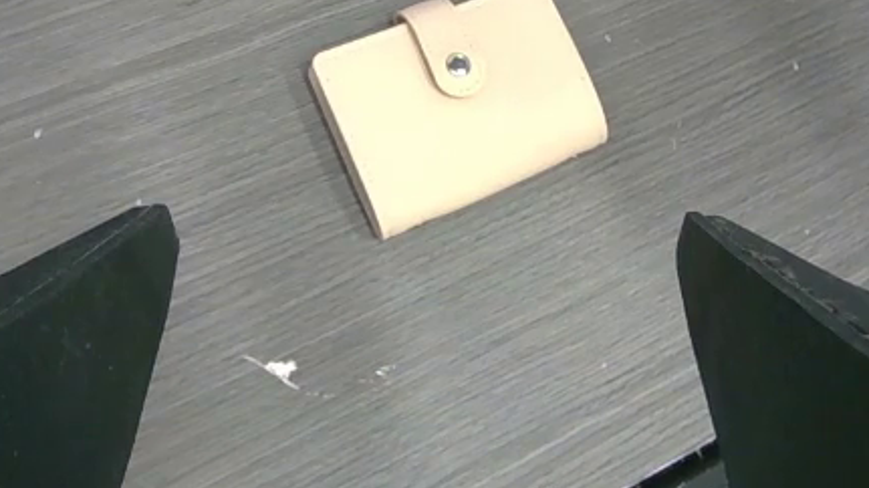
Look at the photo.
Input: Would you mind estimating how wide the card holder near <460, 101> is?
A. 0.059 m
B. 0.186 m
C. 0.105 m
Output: C. 0.105 m
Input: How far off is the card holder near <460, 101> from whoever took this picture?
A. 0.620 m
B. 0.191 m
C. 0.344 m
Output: C. 0.344 m
